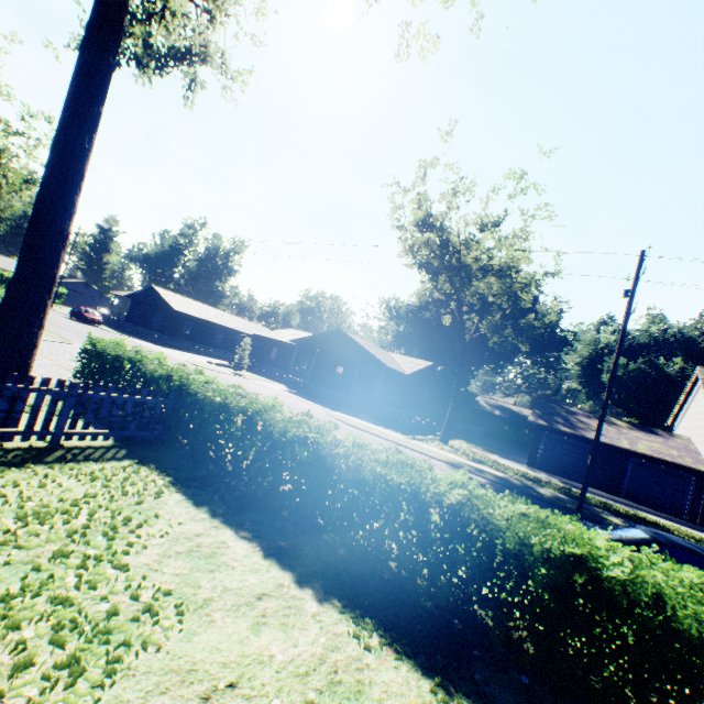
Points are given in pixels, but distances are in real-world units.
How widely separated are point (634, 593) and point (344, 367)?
113ft

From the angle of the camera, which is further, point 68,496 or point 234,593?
point 68,496

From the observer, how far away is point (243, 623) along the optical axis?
387 cm

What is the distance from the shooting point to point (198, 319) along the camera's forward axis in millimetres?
46438

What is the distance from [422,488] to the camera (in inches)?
215

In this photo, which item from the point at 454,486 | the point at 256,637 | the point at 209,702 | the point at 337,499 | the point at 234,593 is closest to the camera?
the point at 209,702

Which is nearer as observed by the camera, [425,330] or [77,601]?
[77,601]

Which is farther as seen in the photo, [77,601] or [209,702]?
[77,601]

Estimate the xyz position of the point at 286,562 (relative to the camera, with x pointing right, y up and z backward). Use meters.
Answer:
(-0.97, -3.13, -5.24)

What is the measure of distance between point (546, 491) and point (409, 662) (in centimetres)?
1708

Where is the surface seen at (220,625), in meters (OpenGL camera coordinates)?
(-1.40, -2.91, -3.75)

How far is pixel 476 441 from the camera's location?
36.7 meters

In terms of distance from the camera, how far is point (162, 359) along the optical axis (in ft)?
35.1

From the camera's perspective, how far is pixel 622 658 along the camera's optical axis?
3809mm

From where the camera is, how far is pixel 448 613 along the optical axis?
5.17 meters

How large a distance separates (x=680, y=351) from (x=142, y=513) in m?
71.4

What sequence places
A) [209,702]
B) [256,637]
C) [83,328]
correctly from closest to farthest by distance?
[209,702], [256,637], [83,328]

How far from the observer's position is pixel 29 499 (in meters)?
4.82

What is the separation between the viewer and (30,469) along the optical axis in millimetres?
5719

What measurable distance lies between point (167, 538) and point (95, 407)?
3899 mm

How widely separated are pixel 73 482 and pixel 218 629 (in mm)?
3804

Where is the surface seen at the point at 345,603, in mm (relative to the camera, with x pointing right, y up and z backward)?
(-80, -3308, -4633)

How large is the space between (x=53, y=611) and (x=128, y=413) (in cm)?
526
